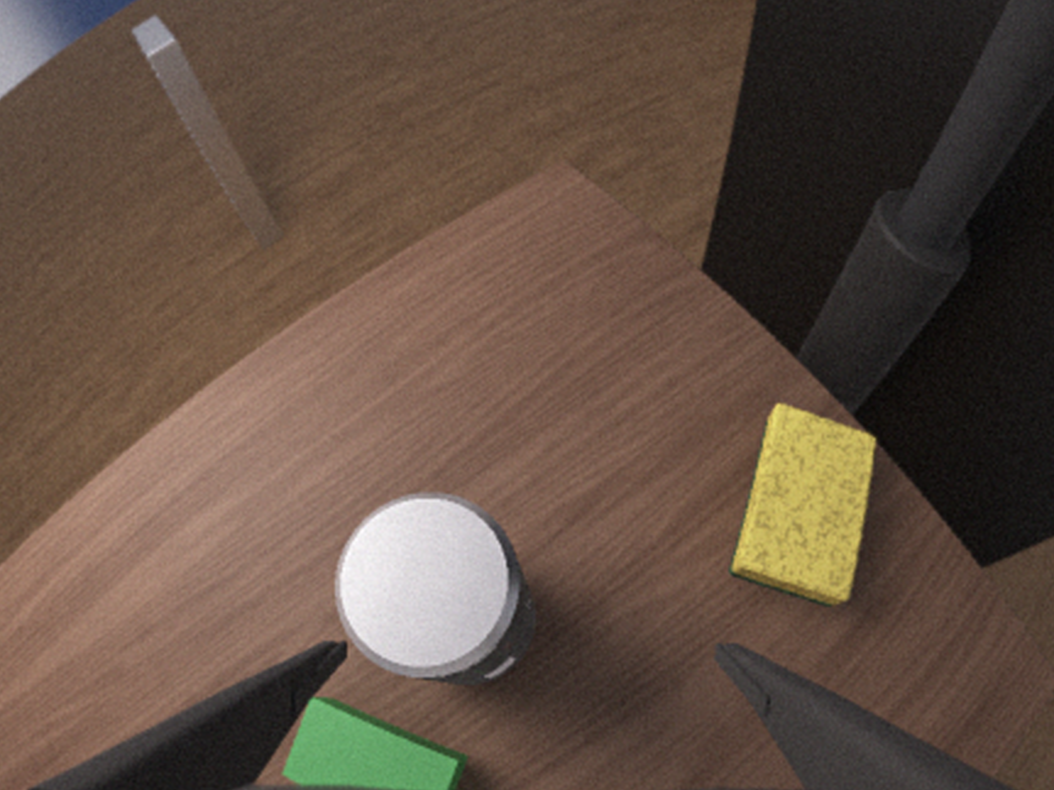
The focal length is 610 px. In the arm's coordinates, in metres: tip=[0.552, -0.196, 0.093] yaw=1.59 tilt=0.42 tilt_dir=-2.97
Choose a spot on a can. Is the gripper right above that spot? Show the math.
Can: at (436, 590)
Going straight down, the gripper lands at: (554, 679)
Gap right in the image ~ -0.041 m
Gap up in the image ~ 0.030 m
Image right, in the arm's axes = (cos(yaw), sin(yaw)) = (cos(1.59), sin(1.59)) = (-0.019, 1.000)
Image up, in the arm's axes = (-sin(yaw), cos(yaw)) = (-1.000, -0.019)
Move = gap right * image right + gap up * image up = -0.041 * (-0.019, 1.000) + 0.030 * (-1.000, -0.019) = (-0.029, -0.042) m
New position = tip + move = (0.552, -0.196) + (-0.029, -0.042) = (0.523, -0.238) m
Length of the move = sqrt((-0.029)**2 + (-0.042)**2) = 0.051 m
Lined up (within 0.02 m)? 0.051 >= 0.02, so no
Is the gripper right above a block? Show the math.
Block: at (368, 752)
Going straight down, the gripper lands at: (554, 679)
Gap right in the image ~ -0.092 m
Gap up in the image ~ -0.041 m
Image right, in the arm's axes = (cos(yaw), sin(yaw)) = (cos(1.59), sin(1.59)) = (-0.019, 1.000)
Image up, in the arm's axes = (-sin(yaw), cos(yaw)) = (-1.000, -0.019)
Move = gap right * image right + gap up * image up = -0.092 * (-0.019, 1.000) + (-0.041) * (-1.000, -0.019) = (0.043, -0.091) m
New position = tip + move = (0.552, -0.196) + (0.043, -0.091) = (0.595, -0.287) m
Length of the move = sqrt(0.043**2 + (-0.091)**2) = 0.101 m
Lined up (within 0.02 m)? 0.101 >= 0.02, so no
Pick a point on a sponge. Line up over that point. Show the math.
Sponge: at (805, 507)
Going straight down, the gripper lands at: (554, 679)
Gap right in the image ~ 0.140 m
Gap up in the image ~ 0.085 m
Image right, in the arm's axes = (cos(yaw), sin(yaw)) = (cos(1.59), sin(1.59)) = (-0.019, 1.000)
Image up, in the arm's axes = (-sin(yaw), cos(yaw)) = (-1.000, -0.019)
Move = gap right * image right + gap up * image up = 0.140 * (-0.019, 1.000) + 0.085 * (-1.000, -0.019) = (-0.088, 0.138) m
New position = tip + move = (0.552, -0.196) + (-0.088, 0.138) = (0.464, -0.058) m
Length of the move = sqrt((-0.088)**2 + 0.138**2) = 0.164 m
Lined up before moving (within 0.02 m)? 0.164 >= 0.02, so no
